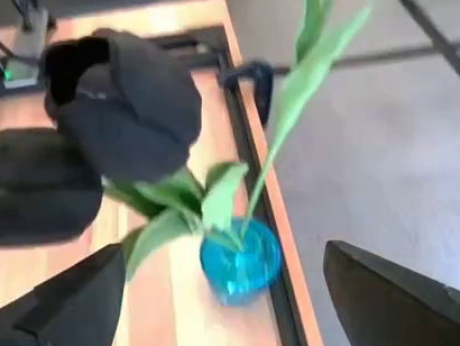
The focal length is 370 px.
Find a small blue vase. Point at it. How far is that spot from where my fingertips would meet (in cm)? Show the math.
Where the fingertips would meet: at (219, 262), depth ≈ 10.9 cm
Small blue vase: at (242, 271), depth ≈ 29.8 cm
Ahead = object depth - fingertip depth = 29.8 - 10.9 = 18.9 cm
Right of the fingertips ≈ 3.8 cm
Down from the fingertips ≈ 4.0 cm
Distance = sqrt(ahead^2 + right^2 + down^2) = sqrt(18.9^2 + 3.8^2 + 4.0^2) = 19.7 cm
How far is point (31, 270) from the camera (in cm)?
42.1
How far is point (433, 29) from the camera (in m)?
1.836
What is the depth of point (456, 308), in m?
0.068
